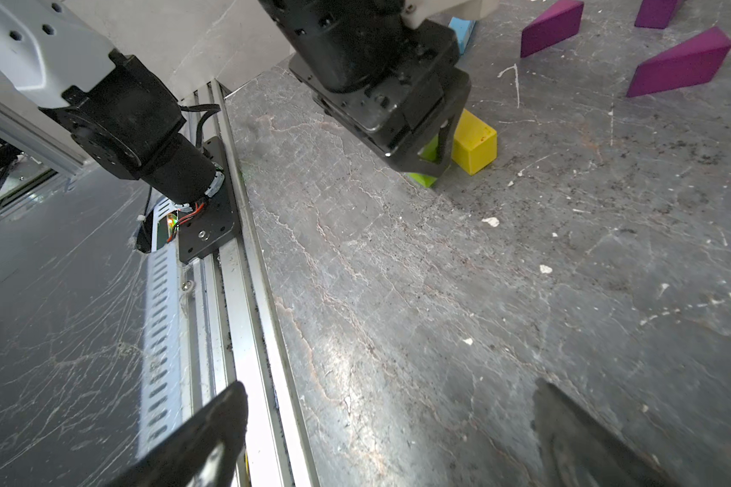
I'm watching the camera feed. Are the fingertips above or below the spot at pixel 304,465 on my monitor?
In the 2D image, the fingertips are above the spot at pixel 304,465.

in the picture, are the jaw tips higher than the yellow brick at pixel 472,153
No.

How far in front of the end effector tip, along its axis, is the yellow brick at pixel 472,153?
17.9 centimetres more.

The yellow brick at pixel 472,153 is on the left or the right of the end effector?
I'd say right.

